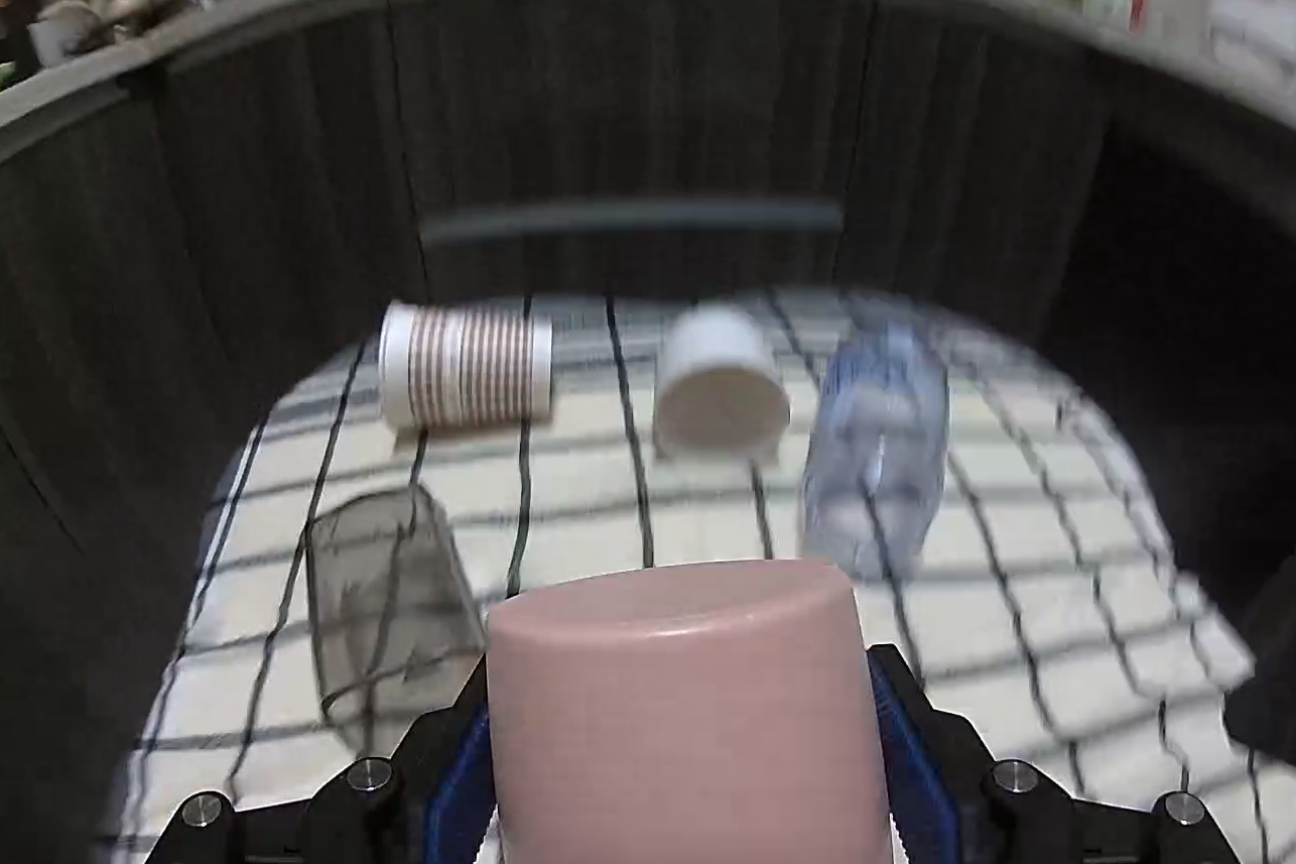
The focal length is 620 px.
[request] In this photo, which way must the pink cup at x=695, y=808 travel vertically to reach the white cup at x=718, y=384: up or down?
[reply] up
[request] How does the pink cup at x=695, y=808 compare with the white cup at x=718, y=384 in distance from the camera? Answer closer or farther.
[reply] closer
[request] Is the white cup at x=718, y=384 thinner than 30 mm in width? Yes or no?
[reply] no
